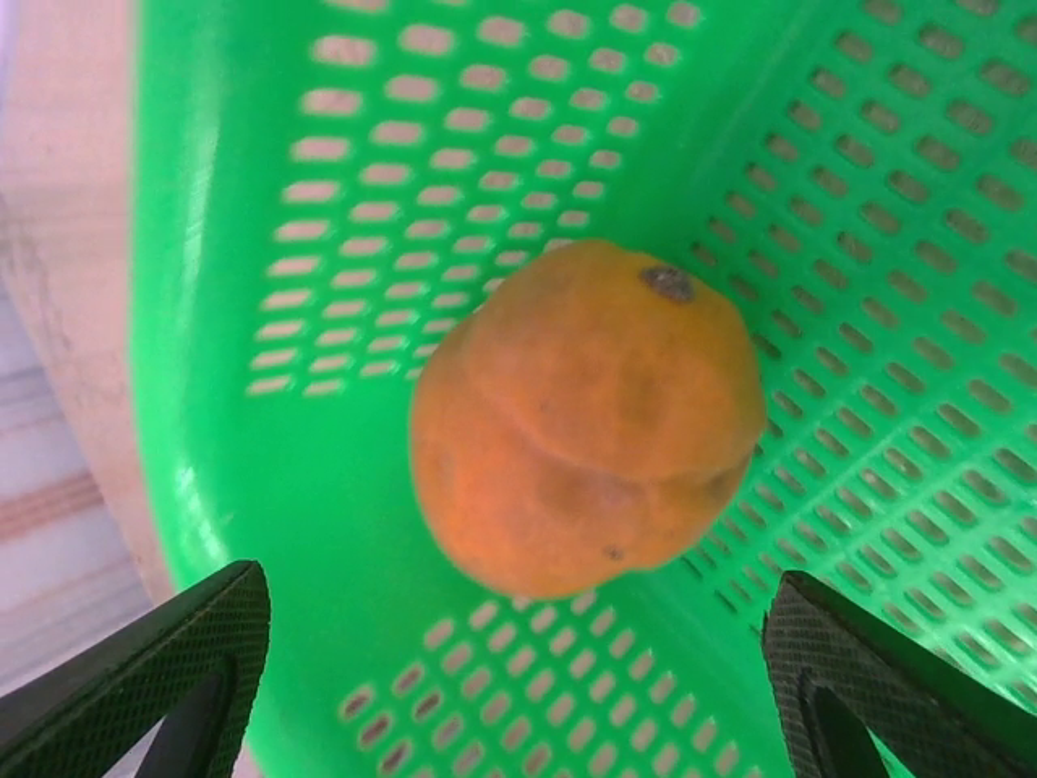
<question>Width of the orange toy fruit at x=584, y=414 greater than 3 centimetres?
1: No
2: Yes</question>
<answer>2</answer>
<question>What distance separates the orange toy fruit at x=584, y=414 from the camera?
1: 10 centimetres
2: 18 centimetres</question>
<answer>1</answer>
